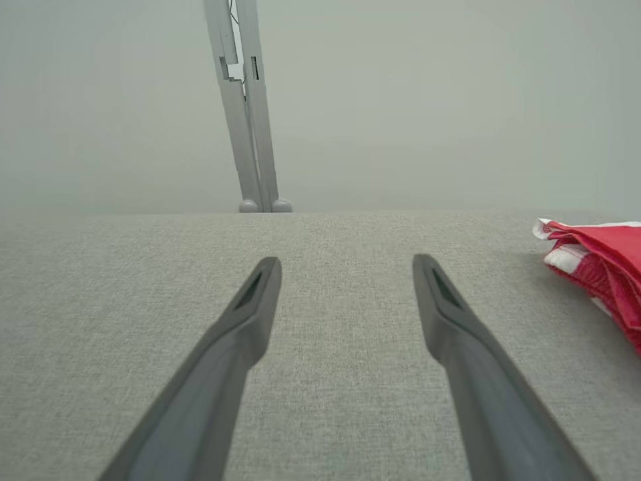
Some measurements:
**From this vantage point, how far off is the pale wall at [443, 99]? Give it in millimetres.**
About 570 mm.

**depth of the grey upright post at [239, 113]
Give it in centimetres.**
Maybe 60.5 cm.

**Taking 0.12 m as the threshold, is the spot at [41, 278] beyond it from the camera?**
yes

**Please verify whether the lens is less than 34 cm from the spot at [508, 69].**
no

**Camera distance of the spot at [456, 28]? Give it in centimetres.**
Roughly 51.0 cm from the viewpoint.

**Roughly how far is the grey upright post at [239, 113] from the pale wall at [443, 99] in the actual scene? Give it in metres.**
It's about 0.367 m.

